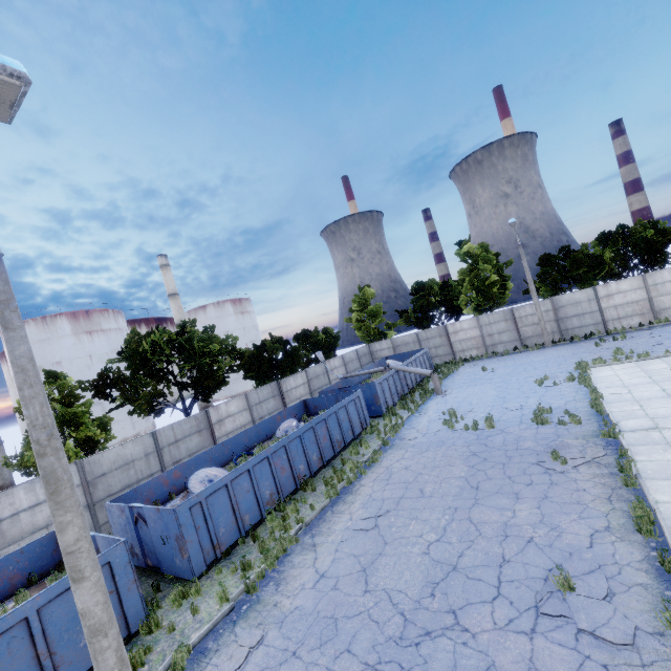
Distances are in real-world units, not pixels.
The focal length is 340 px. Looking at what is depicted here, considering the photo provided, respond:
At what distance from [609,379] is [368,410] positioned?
12481 millimetres

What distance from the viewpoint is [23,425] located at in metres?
76.6

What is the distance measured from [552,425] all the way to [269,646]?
12.0 metres

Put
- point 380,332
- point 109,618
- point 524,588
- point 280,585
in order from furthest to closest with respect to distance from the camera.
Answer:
point 380,332
point 280,585
point 524,588
point 109,618

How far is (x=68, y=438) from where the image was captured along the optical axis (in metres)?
18.2

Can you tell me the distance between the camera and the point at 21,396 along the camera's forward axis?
17.6 ft

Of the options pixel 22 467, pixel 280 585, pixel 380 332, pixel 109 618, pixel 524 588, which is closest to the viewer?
pixel 109 618

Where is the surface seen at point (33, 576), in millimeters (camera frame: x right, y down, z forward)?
(-8938, 7110, 9914)

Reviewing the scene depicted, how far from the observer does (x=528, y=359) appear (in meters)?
24.9

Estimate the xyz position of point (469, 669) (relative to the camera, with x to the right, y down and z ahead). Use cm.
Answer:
(215, 536, 539)

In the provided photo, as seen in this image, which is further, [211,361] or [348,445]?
[211,361]

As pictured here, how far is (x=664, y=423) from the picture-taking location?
10859 millimetres

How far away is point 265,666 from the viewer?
646 centimetres

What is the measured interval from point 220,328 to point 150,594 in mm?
53071

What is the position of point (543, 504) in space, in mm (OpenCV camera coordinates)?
(5413, 4404, 8727)

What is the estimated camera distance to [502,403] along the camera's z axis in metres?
17.2

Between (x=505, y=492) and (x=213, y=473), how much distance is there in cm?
1032

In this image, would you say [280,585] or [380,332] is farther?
[380,332]

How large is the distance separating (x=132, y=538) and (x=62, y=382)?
35.1ft

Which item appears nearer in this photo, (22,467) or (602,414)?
(602,414)

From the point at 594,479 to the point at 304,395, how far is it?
62.7 ft

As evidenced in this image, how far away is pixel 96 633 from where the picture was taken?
532cm

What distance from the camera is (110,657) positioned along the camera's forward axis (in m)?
5.35
